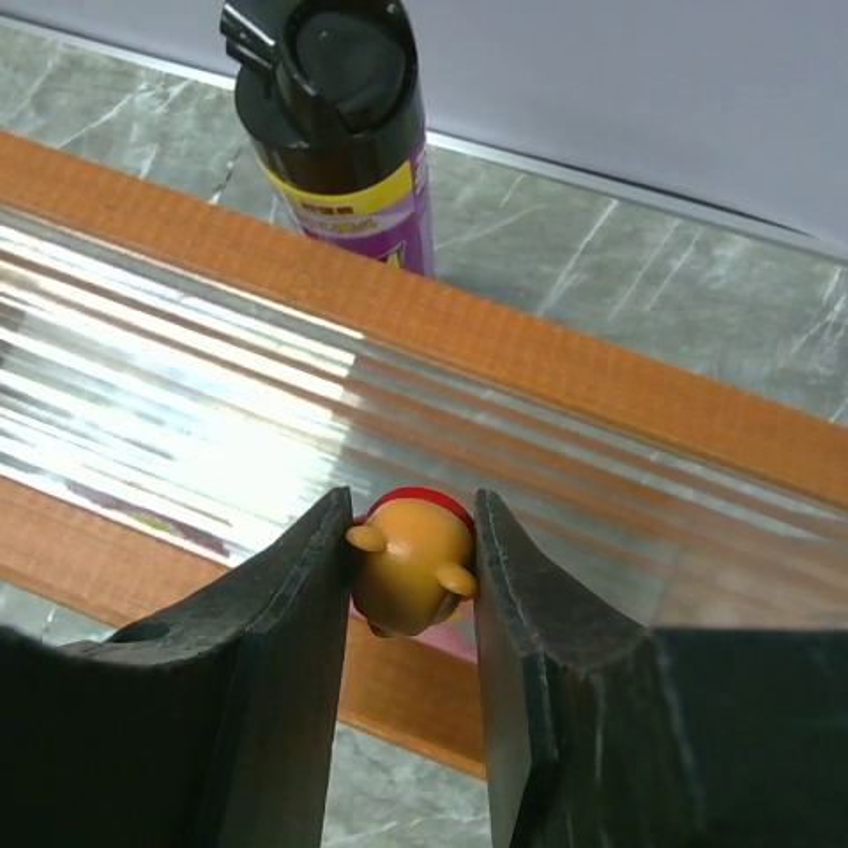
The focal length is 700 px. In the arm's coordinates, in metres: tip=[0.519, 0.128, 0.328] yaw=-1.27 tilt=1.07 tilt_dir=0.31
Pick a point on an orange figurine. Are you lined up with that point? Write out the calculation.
Orange figurine: pixel (414, 539)
Spot straight below the gripper: (413, 506)
Offset right in the image ≈ 0.002 m
Offset up in the image ≈ -0.008 m
Image right, in the arm's axes = (cos(yaw), sin(yaw)) = (cos(-1.27), sin(-1.27)) = (0.296, -0.955)
Image up, in the arm's axes = (-sin(yaw), cos(yaw)) = (0.955, 0.296)
Move = offset right * image right + offset up * image up = 0.002 * (0.296, -0.955) + (-0.008) * (0.955, 0.296) = (-0.007, -0.004) m
Target = tip + move = (0.519, 0.128) + (-0.007, -0.004) = (0.512, 0.124) m
Length of the move = sqrt((-0.007)^2 + (-0.004)^2) = 0.008 m
Lined up (within 0.02 m)? 0.008 < 0.02, so yes
